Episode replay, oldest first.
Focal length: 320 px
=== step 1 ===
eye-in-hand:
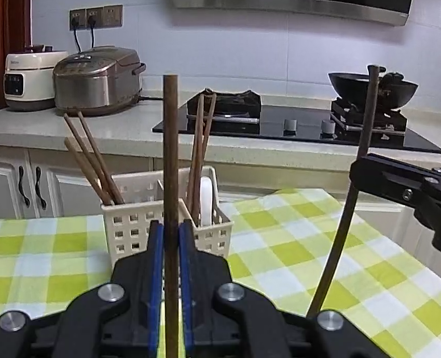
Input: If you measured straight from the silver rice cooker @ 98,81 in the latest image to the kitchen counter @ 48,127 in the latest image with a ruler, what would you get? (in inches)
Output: 8.5
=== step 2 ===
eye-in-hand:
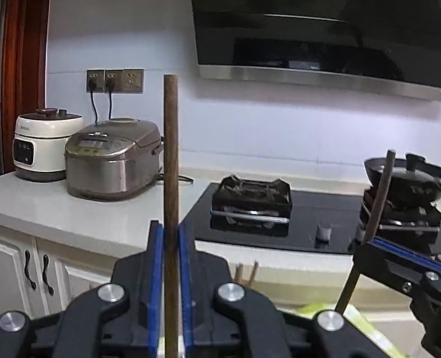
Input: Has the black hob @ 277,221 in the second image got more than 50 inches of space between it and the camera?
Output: nope
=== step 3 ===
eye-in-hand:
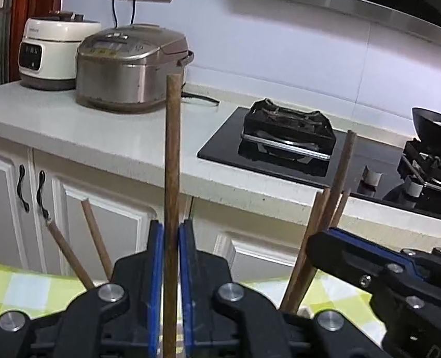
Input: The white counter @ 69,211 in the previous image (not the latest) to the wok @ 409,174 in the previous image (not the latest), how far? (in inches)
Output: 37.1
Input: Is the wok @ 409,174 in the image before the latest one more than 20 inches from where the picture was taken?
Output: yep
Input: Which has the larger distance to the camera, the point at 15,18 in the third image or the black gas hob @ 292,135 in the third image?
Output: point at 15,18 in the third image
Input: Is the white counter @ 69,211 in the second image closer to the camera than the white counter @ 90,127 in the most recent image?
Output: nope
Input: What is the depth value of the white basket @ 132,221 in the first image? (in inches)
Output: 12.6
